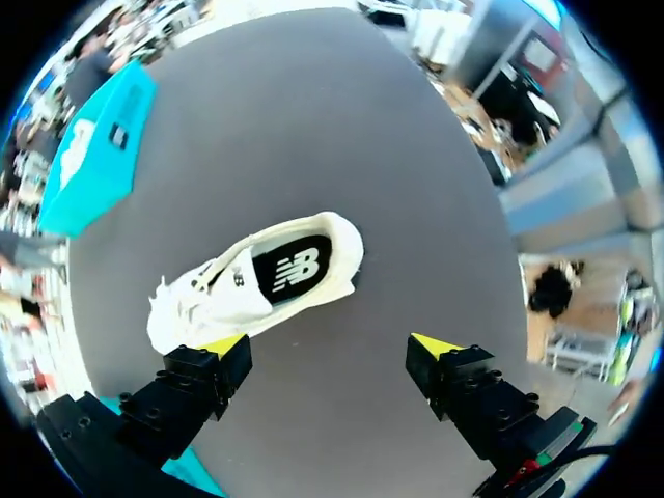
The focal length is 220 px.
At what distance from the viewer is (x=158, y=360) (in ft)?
0.776

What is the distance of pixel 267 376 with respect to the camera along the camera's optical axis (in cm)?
24.5

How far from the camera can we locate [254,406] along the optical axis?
237 mm

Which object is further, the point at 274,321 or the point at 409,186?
the point at 409,186

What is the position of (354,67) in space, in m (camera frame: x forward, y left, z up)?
(0.327, -0.050, 0.382)

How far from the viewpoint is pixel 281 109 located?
0.303 m

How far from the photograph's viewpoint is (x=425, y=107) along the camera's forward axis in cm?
31.6

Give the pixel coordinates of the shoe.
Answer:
[259,279]

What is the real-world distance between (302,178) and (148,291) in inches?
11.59

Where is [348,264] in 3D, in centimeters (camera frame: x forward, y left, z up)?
(17.3, -1.4, -0.8)

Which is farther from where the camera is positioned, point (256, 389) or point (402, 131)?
point (402, 131)

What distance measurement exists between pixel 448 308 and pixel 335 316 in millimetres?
158

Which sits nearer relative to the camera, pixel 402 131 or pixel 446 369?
pixel 446 369

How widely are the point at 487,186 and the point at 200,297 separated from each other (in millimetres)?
440

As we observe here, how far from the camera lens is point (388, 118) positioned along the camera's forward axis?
1.006 feet

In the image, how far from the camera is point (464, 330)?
0.860 feet

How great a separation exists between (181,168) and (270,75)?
254 millimetres

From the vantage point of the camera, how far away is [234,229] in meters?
0.272
